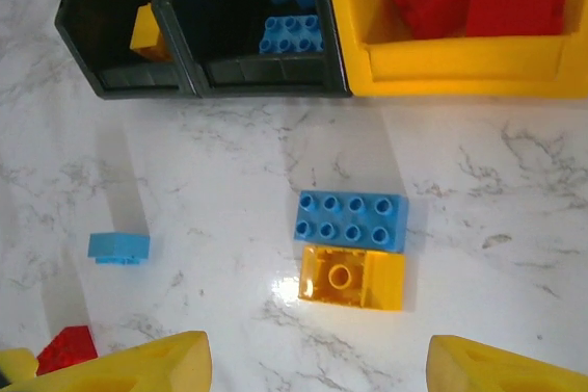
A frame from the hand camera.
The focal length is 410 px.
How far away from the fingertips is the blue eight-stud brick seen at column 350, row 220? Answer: 0.144 metres
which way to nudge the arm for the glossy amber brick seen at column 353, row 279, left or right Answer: Right
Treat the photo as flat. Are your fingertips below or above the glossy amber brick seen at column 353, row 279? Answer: Below
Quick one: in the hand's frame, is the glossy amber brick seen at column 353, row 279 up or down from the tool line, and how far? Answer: Down 0.063 metres
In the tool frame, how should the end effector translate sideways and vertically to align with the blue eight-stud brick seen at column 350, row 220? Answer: Right 0.017 metres, down 0.038 metres
